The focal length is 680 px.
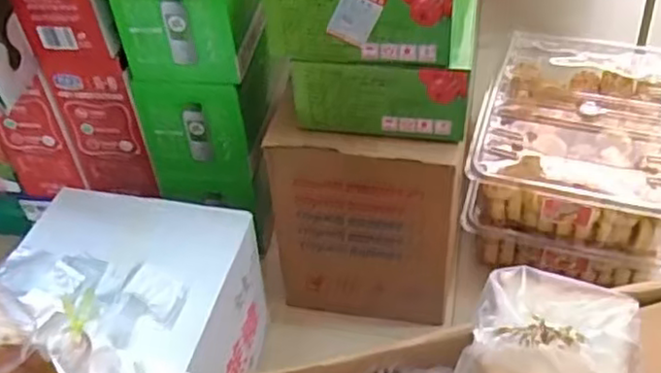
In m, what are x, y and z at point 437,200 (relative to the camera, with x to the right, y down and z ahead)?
(0.131, 0.017, 0.828)

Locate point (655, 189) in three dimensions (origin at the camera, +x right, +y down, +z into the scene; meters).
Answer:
(0.436, 0.004, 0.897)

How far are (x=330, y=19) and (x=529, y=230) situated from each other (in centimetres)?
46.9

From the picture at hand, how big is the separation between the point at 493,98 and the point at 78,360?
684 millimetres

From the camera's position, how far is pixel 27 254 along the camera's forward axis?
861 mm

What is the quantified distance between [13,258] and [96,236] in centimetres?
9.8

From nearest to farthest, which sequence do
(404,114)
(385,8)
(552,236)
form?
(385,8) < (404,114) < (552,236)

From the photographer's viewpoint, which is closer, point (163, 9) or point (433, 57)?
point (433, 57)

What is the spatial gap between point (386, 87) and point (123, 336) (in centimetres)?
40.7

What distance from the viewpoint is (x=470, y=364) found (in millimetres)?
570

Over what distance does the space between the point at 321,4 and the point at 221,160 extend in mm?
363

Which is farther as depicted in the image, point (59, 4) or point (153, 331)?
point (59, 4)

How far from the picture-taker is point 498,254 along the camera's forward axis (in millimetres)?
1059

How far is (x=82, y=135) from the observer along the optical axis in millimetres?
1018

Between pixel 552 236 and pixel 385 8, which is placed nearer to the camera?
pixel 385 8

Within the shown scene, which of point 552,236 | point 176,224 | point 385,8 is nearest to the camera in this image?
point 385,8

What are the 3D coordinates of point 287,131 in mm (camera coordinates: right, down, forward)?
(-53, -69, 851)

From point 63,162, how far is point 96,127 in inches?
4.70

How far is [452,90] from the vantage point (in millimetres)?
762

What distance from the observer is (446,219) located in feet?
2.77

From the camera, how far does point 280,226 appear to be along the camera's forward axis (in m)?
0.94

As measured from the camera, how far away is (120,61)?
2.988 feet

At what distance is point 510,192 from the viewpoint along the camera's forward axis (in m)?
0.97
